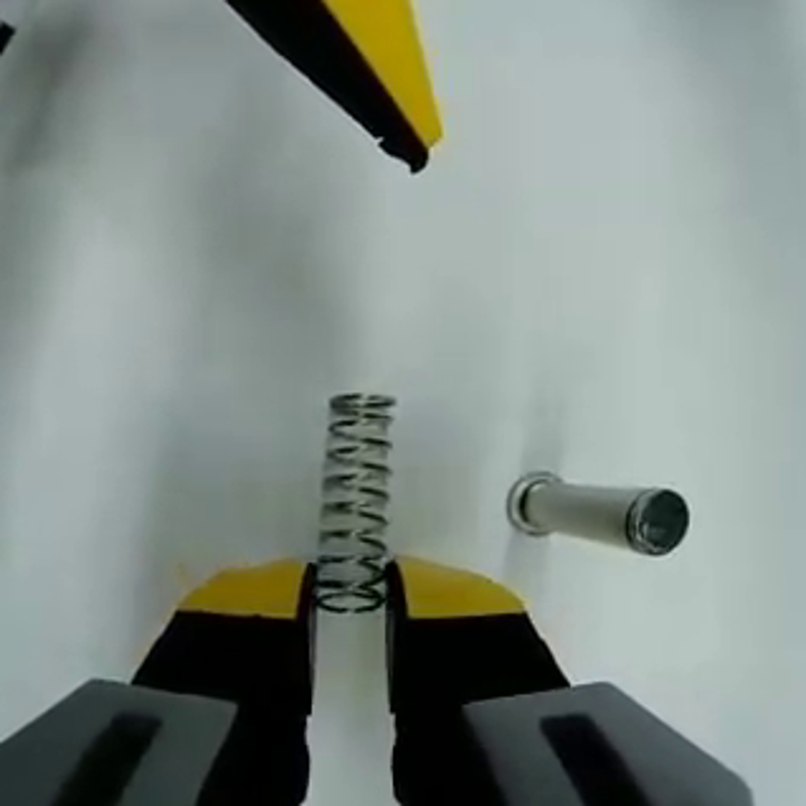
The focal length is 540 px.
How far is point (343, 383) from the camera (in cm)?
13.3
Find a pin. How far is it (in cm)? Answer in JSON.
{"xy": [596, 515], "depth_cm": 8.4}
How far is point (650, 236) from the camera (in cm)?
14.5
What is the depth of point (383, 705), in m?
0.11
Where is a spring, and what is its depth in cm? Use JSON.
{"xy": [361, 487], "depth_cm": 12.4}
